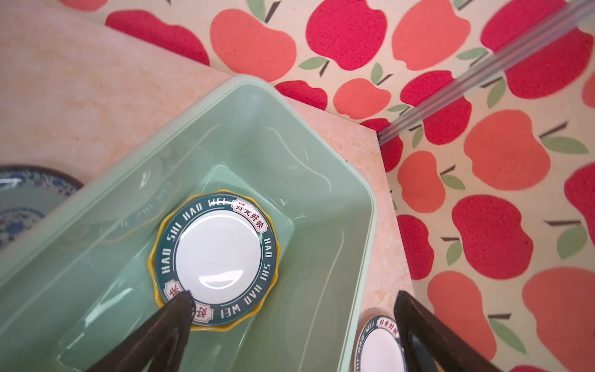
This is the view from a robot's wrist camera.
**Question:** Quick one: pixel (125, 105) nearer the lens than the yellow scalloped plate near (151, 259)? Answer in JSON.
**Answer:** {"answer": false}

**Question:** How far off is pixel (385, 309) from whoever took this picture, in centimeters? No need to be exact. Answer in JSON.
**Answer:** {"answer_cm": 50}

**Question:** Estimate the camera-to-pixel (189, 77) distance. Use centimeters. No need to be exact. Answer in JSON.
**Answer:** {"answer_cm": 43}

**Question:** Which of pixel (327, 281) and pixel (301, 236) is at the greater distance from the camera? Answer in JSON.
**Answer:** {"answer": "pixel (301, 236)"}

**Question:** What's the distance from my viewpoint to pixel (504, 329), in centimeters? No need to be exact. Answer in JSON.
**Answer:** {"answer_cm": 46}

